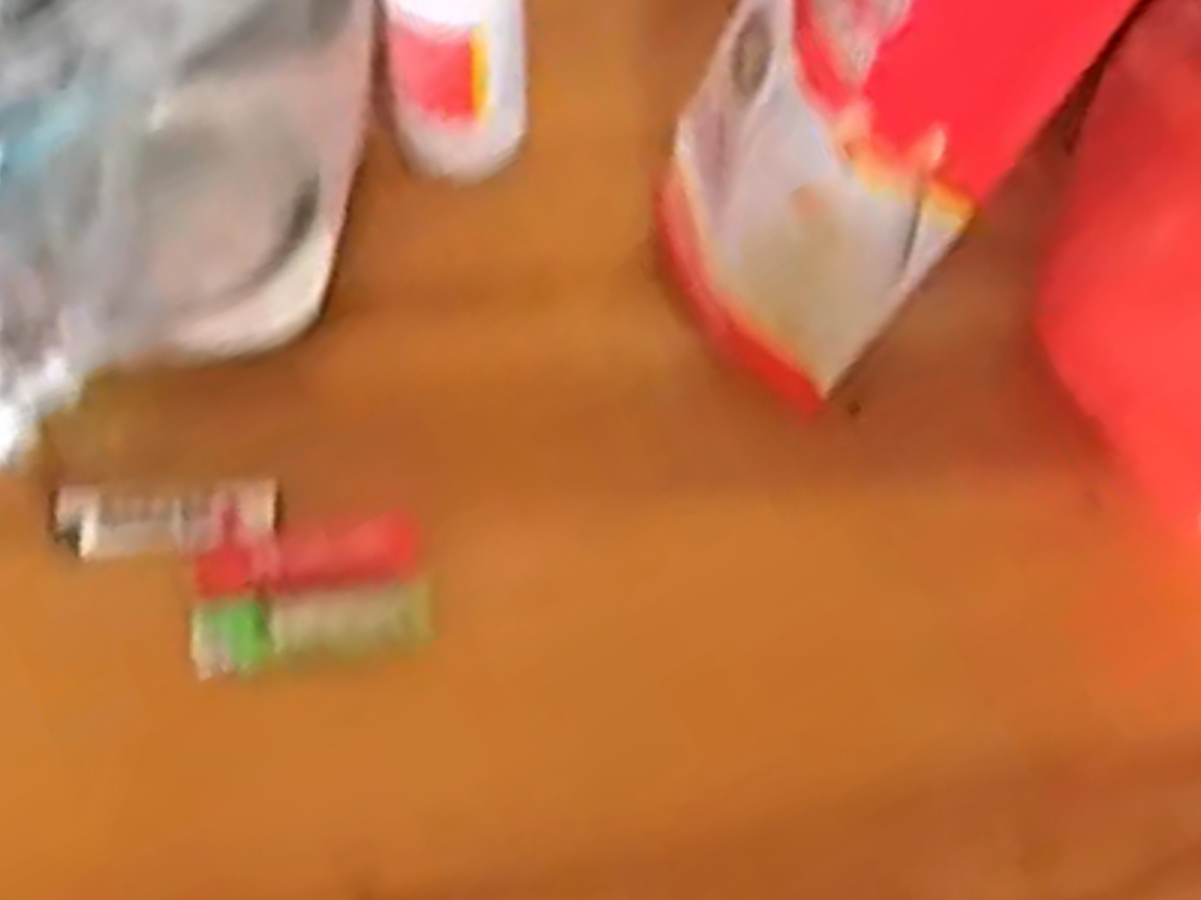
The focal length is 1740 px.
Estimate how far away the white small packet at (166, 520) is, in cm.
59.5
